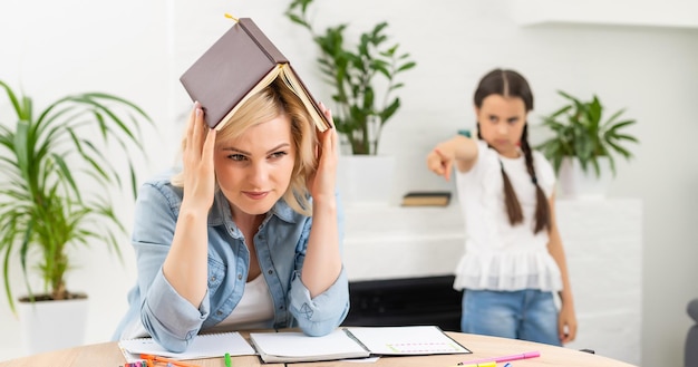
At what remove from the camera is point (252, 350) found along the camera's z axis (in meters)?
1.40

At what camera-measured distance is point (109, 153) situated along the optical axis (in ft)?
9.89

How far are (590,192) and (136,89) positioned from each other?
1836 mm

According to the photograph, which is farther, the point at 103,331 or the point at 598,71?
the point at 598,71

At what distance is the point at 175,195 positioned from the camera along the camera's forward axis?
1.51 m

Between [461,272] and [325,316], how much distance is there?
1293 millimetres

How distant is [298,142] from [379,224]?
1675 mm

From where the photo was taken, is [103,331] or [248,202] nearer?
[248,202]

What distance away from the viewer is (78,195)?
105 inches

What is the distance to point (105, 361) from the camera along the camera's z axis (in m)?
1.33

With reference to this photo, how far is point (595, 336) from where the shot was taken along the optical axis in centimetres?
353

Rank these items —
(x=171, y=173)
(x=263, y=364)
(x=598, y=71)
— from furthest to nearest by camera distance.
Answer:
(x=598, y=71) → (x=171, y=173) → (x=263, y=364)

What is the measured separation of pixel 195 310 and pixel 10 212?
4.93ft

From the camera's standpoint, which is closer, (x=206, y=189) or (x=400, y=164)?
(x=206, y=189)

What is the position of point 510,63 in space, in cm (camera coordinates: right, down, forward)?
(67, -50, 358)

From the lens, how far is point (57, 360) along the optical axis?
134 centimetres

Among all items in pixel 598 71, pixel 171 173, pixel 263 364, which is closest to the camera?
pixel 263 364

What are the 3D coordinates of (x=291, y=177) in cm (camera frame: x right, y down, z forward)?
(-10, -1, 157)

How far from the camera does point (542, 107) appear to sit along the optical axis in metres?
3.64

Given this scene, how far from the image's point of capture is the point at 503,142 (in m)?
2.77

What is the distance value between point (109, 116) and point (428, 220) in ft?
4.00

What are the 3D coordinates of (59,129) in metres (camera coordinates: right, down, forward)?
(-0.99, -0.18, 2.94)

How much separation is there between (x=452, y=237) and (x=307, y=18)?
99 centimetres
